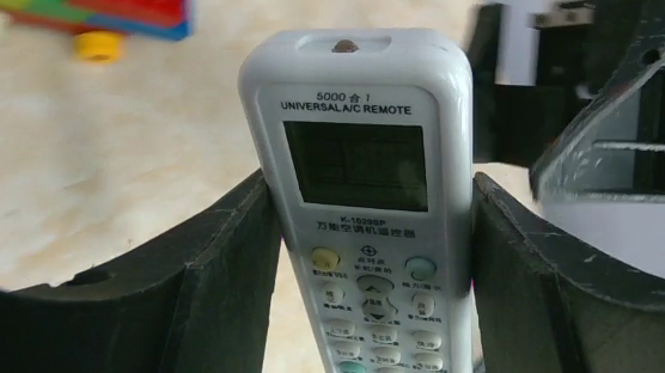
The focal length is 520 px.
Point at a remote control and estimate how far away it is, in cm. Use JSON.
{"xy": [354, 93], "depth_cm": 10.1}
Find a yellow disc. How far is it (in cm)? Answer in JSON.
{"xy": [97, 44], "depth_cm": 32.0}
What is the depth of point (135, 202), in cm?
34.0
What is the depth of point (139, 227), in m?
0.339
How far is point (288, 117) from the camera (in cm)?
10.9
